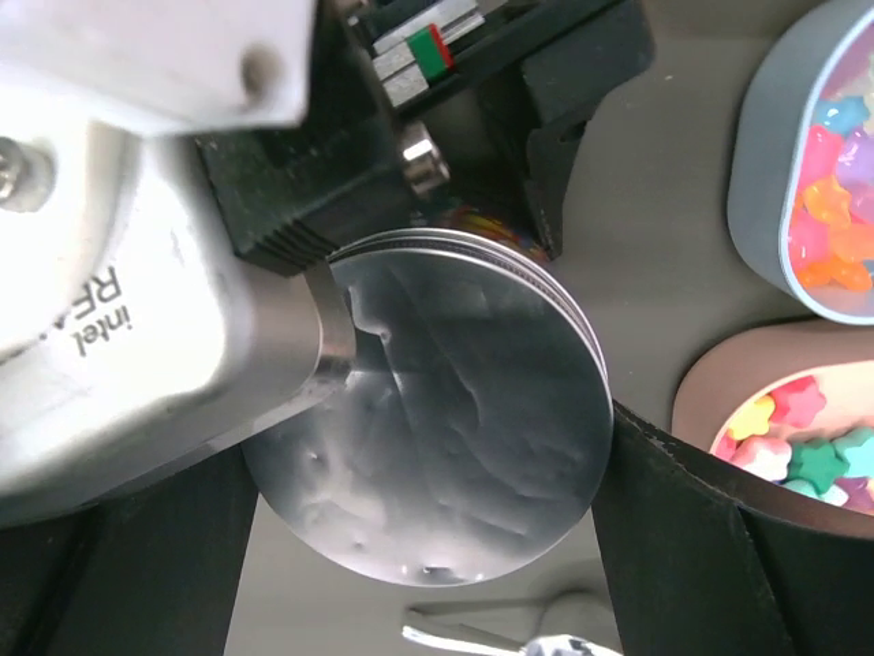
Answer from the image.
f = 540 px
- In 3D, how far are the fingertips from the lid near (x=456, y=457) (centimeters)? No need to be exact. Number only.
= 5
